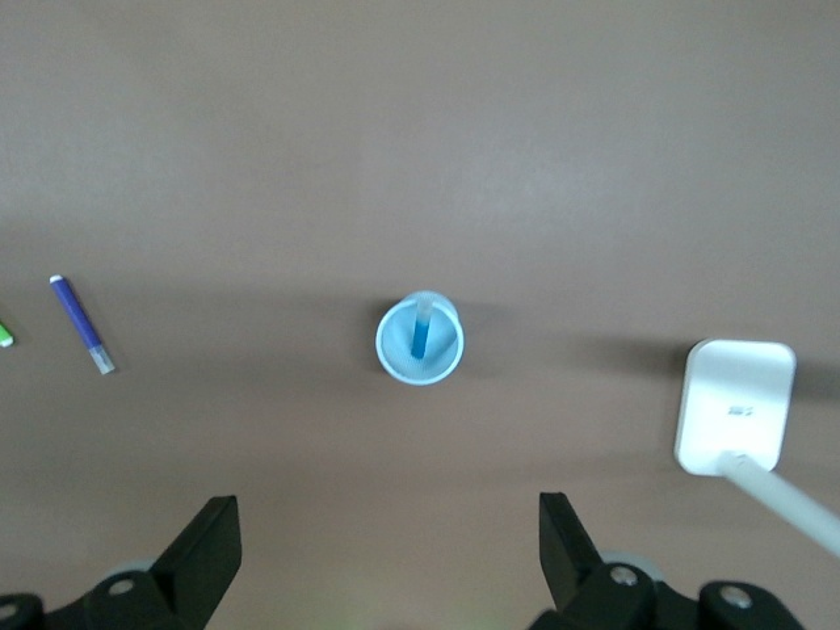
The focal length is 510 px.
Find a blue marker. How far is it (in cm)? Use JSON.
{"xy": [59, 285], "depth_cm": 61.2}
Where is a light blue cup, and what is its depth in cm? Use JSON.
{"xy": [395, 334], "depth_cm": 58.6}
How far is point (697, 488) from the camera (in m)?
0.630
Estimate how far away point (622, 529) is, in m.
0.644
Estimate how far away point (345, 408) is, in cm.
63.3
